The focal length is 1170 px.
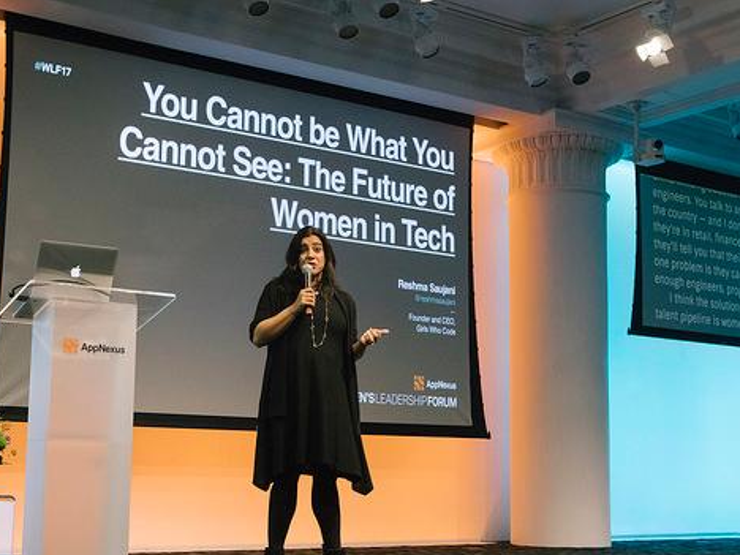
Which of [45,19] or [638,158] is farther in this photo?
[638,158]

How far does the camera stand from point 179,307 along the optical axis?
6377 millimetres

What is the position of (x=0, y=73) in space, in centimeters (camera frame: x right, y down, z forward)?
(-202, -112, 638)

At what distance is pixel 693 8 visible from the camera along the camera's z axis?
689 cm

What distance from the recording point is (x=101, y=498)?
3747 millimetres

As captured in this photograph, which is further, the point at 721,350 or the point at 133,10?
the point at 721,350

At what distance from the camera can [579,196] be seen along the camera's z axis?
25.2ft

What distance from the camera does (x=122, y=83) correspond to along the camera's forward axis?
6353 millimetres

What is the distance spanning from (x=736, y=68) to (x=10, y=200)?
417cm

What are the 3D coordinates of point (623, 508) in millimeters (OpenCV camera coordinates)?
(1845, 1679, 8586)

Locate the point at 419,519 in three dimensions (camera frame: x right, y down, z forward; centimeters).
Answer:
(32, 157, 763)

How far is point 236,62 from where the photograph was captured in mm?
6746

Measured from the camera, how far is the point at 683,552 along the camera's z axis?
23.6 feet

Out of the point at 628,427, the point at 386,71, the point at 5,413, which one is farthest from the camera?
the point at 628,427

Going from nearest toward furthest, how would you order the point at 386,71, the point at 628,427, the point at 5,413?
the point at 5,413, the point at 386,71, the point at 628,427

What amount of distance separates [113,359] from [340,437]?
36.9 inches

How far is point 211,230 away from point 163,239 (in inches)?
11.7

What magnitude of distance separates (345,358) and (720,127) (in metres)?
5.01

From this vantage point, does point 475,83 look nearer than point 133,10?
No

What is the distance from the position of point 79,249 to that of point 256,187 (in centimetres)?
293

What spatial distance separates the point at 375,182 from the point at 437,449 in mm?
1854

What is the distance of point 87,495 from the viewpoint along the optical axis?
12.2 feet

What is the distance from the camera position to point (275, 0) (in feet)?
21.4
